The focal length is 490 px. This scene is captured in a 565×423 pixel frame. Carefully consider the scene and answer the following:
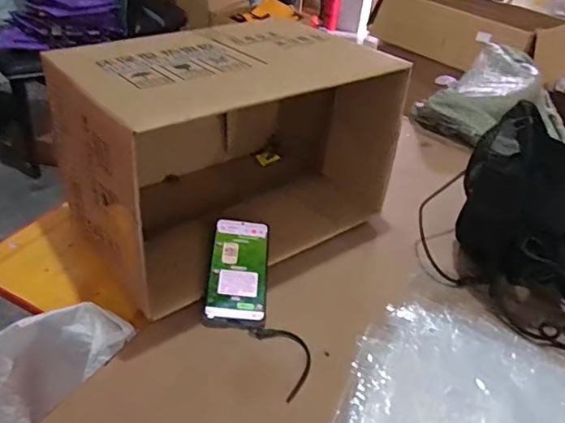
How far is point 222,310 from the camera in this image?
23.67 inches

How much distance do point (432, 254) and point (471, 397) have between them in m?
0.24

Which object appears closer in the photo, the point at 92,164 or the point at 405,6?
the point at 92,164

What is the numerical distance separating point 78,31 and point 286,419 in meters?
1.78

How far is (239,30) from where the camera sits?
2.540 feet

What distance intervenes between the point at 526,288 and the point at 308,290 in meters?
0.32

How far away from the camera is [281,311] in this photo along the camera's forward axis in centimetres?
61.7

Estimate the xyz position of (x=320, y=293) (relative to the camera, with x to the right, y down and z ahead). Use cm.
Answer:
(4.9, 10.8, 64.8)

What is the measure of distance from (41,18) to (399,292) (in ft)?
6.01

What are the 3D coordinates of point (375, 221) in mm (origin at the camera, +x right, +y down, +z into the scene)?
(151, 16, 801)

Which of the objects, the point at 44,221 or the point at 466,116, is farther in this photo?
the point at 466,116

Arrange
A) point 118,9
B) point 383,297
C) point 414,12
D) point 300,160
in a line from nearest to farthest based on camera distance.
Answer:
point 383,297, point 300,160, point 118,9, point 414,12

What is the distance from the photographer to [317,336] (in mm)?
595

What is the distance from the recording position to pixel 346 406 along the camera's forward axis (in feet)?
1.66

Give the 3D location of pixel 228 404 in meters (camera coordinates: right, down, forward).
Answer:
(-0.057, 0.203, 0.518)

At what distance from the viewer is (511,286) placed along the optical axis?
70.3 centimetres

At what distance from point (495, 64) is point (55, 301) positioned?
122.0cm

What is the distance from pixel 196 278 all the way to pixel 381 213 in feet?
1.11

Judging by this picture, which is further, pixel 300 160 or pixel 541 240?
pixel 300 160

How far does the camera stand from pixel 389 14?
2413mm

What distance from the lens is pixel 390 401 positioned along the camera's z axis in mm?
513

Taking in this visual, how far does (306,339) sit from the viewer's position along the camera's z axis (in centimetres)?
59.1

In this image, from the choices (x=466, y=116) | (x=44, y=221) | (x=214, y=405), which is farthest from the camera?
(x=466, y=116)
